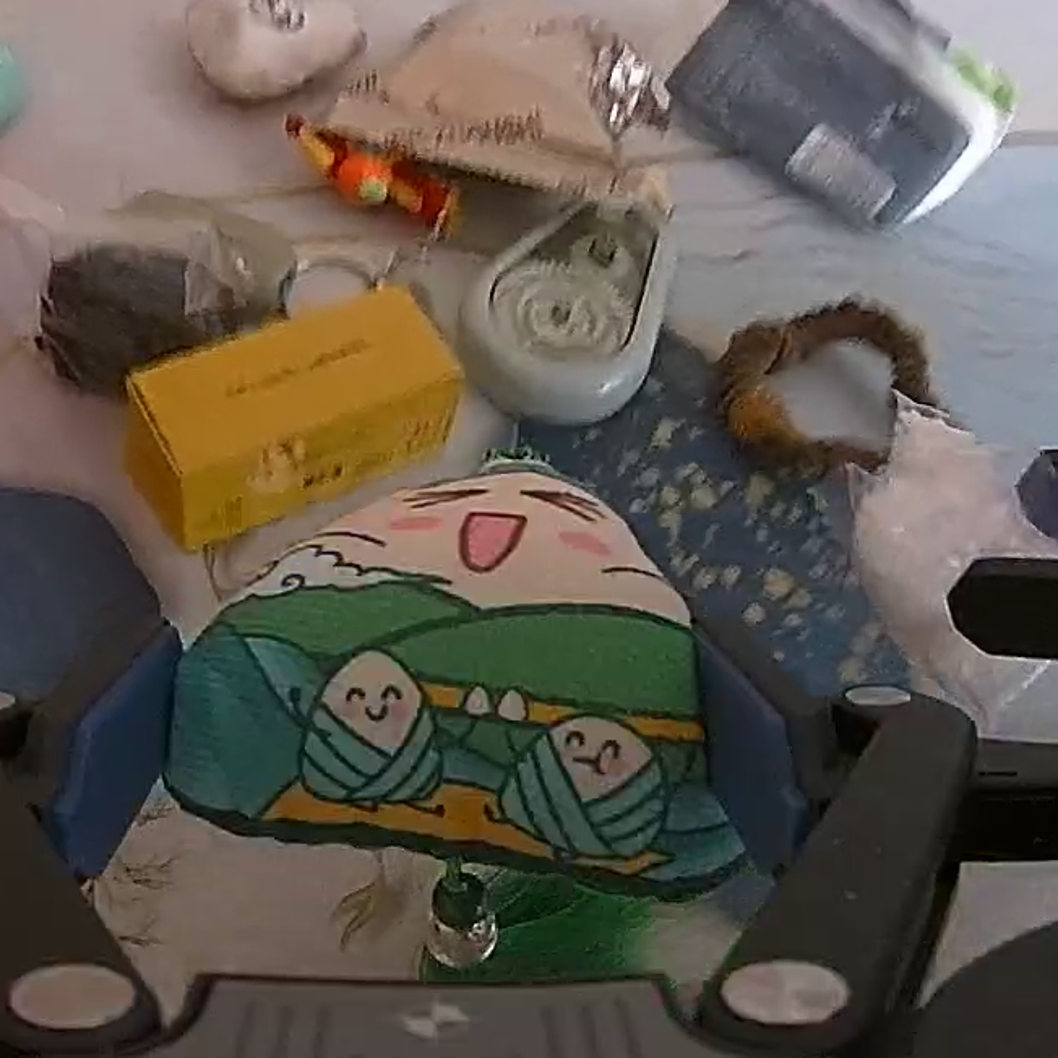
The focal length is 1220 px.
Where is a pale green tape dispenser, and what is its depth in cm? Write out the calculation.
Pixel: (575, 305)
Opposite edges: (464, 290), (662, 323)
Size in pixels = √((662 − 464)² + (323 − 290)²) = 201 px
True size ≈ 5.3 cm
Distance from the camera = focal length × true size ÷ size in pixels = 1220 × 5.3 ÷ 201 = 32.2 cm
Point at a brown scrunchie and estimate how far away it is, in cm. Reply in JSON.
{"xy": [826, 387], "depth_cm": 33.0}
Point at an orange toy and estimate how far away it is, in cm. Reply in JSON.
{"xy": [372, 176], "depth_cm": 33.7}
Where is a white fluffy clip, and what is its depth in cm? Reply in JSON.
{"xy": [275, 38], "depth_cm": 36.4}
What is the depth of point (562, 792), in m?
0.131
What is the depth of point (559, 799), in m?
0.131
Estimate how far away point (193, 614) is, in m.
0.258
